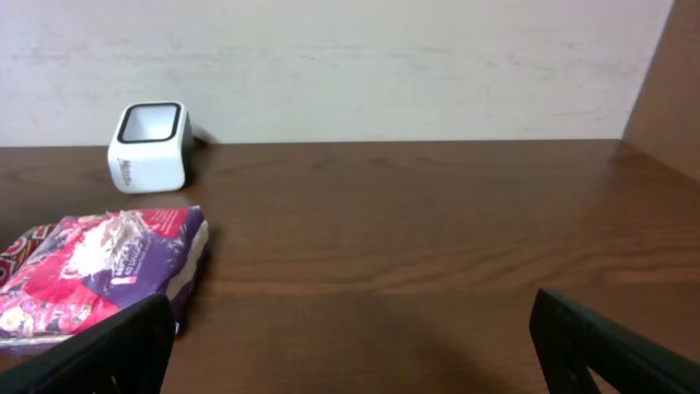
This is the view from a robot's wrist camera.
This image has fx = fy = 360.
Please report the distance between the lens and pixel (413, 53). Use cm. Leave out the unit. 53.7
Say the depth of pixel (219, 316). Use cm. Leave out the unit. 29.3
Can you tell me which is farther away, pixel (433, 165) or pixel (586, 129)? pixel (586, 129)
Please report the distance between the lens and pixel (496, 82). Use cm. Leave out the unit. 56.6
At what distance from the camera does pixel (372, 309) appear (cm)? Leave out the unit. 30.0
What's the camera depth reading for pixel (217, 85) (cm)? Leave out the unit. 54.7
